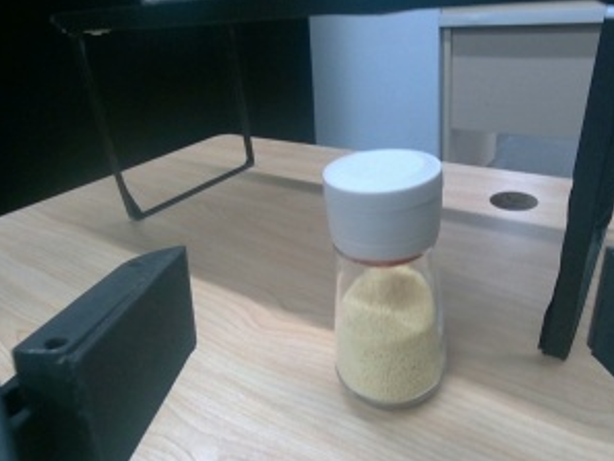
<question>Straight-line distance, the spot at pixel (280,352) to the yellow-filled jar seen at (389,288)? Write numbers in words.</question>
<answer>fourteen centimetres</answer>
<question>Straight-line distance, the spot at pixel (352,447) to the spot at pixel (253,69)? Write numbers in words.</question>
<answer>one hundred twenty centimetres</answer>
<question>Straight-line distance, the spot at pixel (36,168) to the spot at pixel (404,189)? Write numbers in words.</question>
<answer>eighty-nine centimetres</answer>
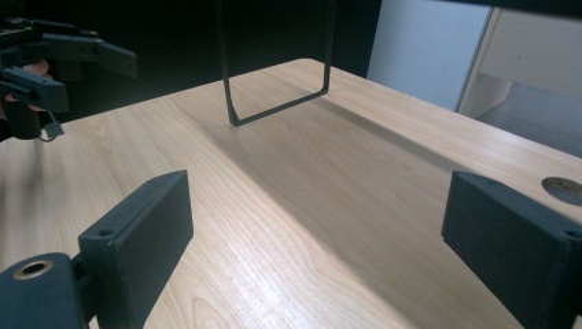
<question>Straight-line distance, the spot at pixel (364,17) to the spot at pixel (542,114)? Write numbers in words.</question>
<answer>one hundred thirty-six centimetres</answer>
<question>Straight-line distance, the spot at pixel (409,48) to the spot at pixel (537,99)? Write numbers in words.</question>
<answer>one hundred centimetres</answer>
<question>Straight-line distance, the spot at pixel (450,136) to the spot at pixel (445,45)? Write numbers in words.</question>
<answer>one hundred twenty-five centimetres</answer>
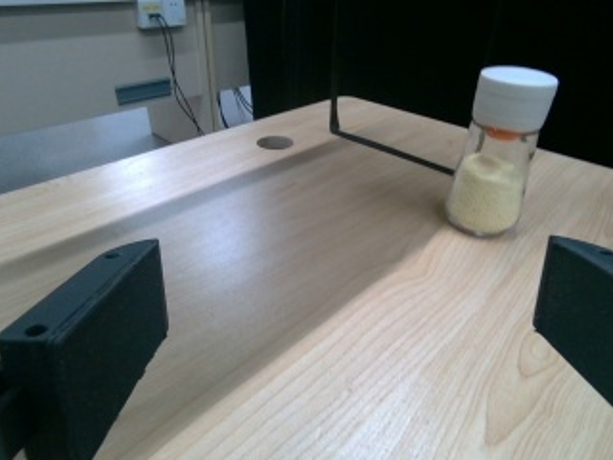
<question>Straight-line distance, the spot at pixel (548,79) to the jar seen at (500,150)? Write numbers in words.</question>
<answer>six centimetres</answer>
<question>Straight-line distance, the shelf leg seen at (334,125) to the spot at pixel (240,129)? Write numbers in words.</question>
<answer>fourteen centimetres</answer>
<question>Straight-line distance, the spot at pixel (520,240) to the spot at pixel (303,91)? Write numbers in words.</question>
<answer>one hundred twenty-two centimetres</answer>
